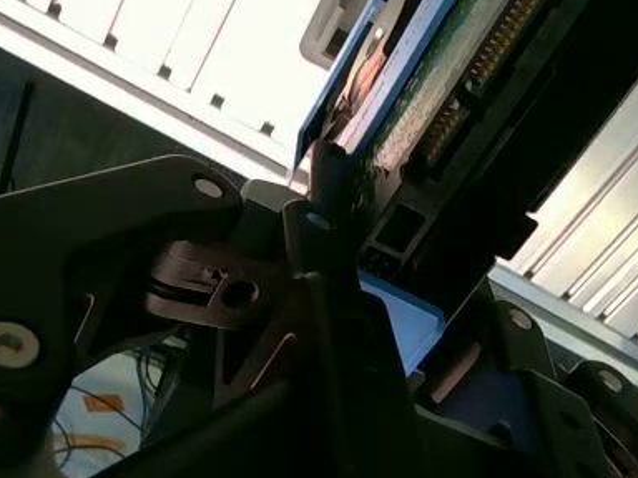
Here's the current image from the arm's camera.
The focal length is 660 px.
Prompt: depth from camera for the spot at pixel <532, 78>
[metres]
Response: 0.110 m.

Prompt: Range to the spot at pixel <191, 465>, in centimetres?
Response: Approximately 6.9 cm.

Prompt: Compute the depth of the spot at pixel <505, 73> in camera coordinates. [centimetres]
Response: Its depth is about 11.1 cm.

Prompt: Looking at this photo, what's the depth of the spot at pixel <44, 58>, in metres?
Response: Looks like 0.456 m.

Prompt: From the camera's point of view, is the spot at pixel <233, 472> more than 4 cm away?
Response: yes

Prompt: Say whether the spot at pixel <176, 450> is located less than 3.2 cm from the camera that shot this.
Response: no

